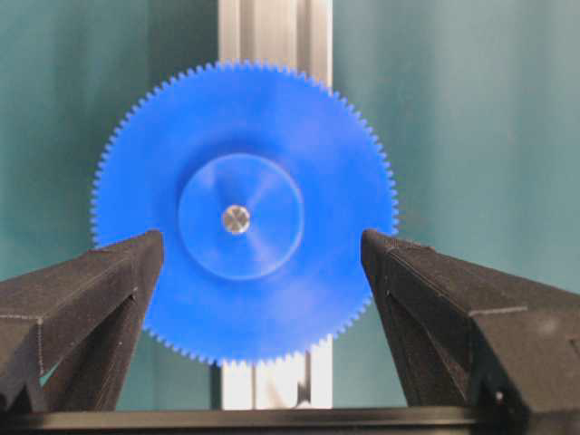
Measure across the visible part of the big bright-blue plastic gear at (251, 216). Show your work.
Physical span ≈ 14.4 cm
Edges: (171, 79), (322, 338)
Span in pixels = √((322 − 171)² + (338 − 79)²) = 300 px
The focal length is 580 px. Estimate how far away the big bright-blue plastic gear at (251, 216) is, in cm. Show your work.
Depth = focal length × physical span ÷ span in pixels = 580 × 14.4 ÷ 300 = 27.8 cm
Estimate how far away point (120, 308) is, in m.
0.141
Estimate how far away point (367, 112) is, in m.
0.324
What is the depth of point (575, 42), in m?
0.319
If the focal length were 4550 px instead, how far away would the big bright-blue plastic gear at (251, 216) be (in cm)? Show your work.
Depth = focal length × physical span ÷ span in pixels = 4550 × 14.4 ÷ 300 = 218.4 cm
